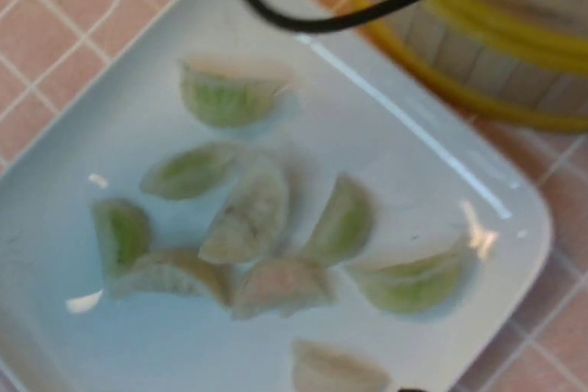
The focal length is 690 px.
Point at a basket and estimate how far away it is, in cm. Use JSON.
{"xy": [570, 55], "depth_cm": 29.1}
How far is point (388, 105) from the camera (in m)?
0.35
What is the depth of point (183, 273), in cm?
33.2
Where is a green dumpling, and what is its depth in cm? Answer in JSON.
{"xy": [121, 222], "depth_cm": 35.5}
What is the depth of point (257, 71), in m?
0.37
